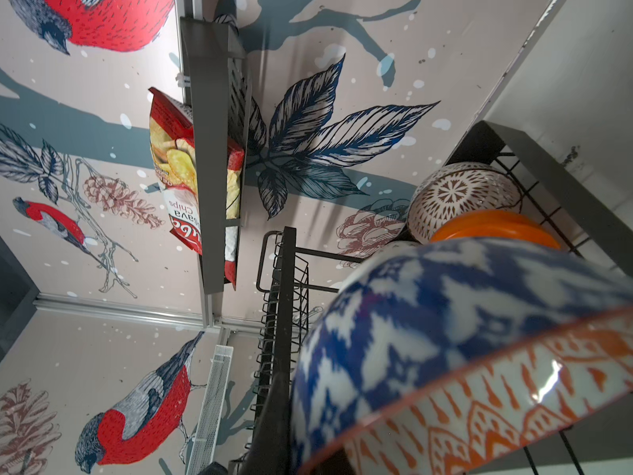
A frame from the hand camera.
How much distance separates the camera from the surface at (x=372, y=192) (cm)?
Roughly 55.2 centimetres
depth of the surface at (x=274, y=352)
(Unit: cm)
Roughly 27.5 centimetres
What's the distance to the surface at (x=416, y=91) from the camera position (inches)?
Roughly 16.5 inches
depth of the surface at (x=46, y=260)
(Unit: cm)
Roughly 68.3 centimetres
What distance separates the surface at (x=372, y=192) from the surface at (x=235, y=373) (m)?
Roughly 0.677 metres
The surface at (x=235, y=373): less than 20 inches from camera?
No
